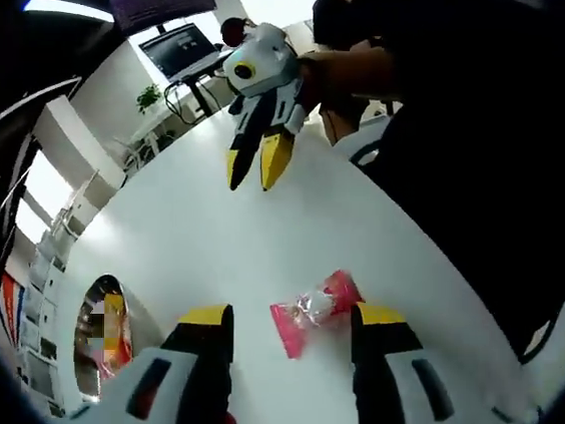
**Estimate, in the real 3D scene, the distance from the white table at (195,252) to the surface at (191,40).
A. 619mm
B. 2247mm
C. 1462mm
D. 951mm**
D

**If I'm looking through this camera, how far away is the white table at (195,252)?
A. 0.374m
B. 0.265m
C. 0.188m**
B

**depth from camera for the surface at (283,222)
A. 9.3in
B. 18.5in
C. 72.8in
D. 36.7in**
A

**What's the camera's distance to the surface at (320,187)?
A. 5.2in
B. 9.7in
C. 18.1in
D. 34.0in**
B

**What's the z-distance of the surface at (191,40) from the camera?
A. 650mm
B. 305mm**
A

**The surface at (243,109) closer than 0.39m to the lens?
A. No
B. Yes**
B

